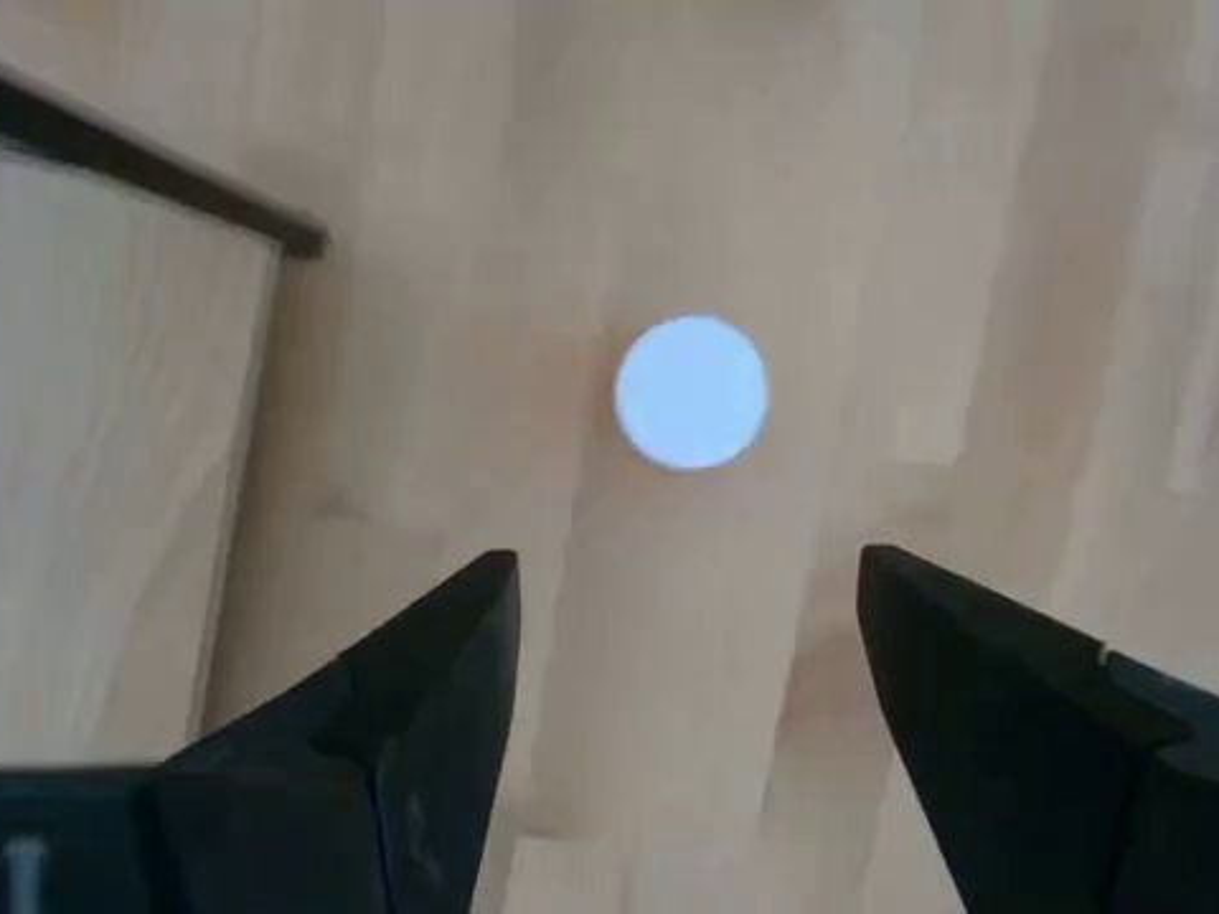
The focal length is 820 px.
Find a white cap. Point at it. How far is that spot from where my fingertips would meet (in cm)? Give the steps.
Where the fingertips would meet: at (692, 597), depth: about 10.9 cm
White cap: at (694, 389), depth: about 24.0 cm
Ahead = object depth - fingertip depth = 24.0 - 10.9 = 13.1 cm
Right of the fingertips: about 1.3 cm
Down from the fingertips: about -3.8 cm
Straight-line distance = sqrt(ahead^2 + right^2 + down^2) = sqrt(13.1^2 + 1.3^2 + (-3.8)^2) = 13.7 cm
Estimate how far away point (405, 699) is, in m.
0.07
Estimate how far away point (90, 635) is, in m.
0.27
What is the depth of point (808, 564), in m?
0.31
